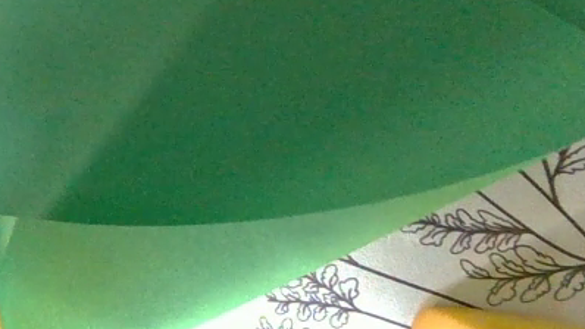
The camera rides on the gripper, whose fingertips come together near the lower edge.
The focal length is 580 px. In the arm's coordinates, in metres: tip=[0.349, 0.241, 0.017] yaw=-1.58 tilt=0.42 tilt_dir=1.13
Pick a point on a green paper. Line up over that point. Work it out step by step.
Green paper: pixel (225, 77)
Where the gripper would land: (220, 322)
Offset right in the picture ~ 0.001 m
Offset up in the picture ~ 0.040 m
Picture right, in the arm's axes = (cos(yaw), sin(yaw)) = (cos(-1.58), sin(-1.58)) = (-0.009, -1.000)
Picture up, in the arm's axes = (-sin(yaw), cos(yaw)) = (1.000, -0.009)
Move = offset right * picture right + offset up * picture up = 0.001 * (-0.009, -1.000) + 0.040 * (1.000, -0.009) = (0.040, -0.001) m
Target = tip + move = (0.349, 0.241) + (0.040, -0.001) = (0.389, 0.240) m
Distance to move = sqrt(0.040**2 + (-0.001)**2) = 0.040 m
Lined up already (within 0.02 m)? 0.040 >= 0.02, so no
